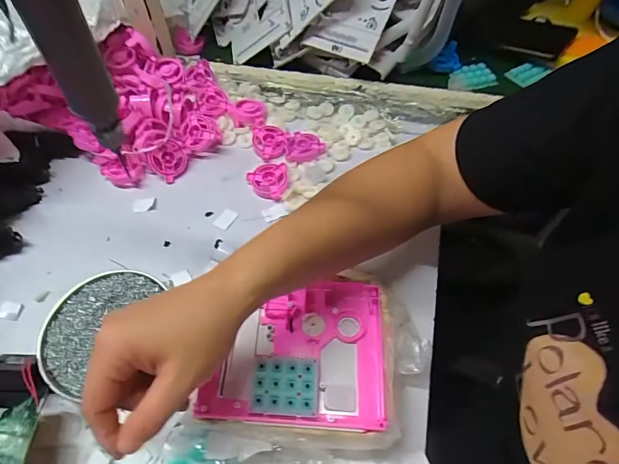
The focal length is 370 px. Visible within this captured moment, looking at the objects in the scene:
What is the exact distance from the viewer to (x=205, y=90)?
0.576 m

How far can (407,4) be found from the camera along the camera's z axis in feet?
1.946

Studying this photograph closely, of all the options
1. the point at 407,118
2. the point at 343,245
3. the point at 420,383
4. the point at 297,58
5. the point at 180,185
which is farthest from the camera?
the point at 297,58

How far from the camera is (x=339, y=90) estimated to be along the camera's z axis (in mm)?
589

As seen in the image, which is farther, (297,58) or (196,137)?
(297,58)

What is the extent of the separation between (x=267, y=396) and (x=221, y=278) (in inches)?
5.27

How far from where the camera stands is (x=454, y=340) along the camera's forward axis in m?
0.417

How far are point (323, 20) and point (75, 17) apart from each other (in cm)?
42.0

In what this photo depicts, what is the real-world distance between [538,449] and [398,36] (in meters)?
0.557

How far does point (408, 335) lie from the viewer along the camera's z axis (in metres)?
0.352

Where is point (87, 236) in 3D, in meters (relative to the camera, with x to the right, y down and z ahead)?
(-0.278, 0.007, 0.448)

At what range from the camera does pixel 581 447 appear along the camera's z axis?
0.208 meters

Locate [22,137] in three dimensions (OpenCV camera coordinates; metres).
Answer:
(-0.388, -0.126, 0.492)

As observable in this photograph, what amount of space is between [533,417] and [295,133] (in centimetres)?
42.6

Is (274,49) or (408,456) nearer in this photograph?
(408,456)

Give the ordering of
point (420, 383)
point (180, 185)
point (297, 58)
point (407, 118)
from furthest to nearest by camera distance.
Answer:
point (297, 58)
point (407, 118)
point (180, 185)
point (420, 383)

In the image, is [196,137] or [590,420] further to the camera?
[196,137]

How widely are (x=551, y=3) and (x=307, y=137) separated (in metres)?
0.494

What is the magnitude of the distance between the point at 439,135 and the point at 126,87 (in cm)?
45.1

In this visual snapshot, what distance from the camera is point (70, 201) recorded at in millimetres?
484

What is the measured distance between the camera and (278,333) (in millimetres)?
354

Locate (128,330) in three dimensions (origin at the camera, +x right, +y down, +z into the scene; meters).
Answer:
(-0.107, 0.059, 0.209)

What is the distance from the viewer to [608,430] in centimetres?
19.7
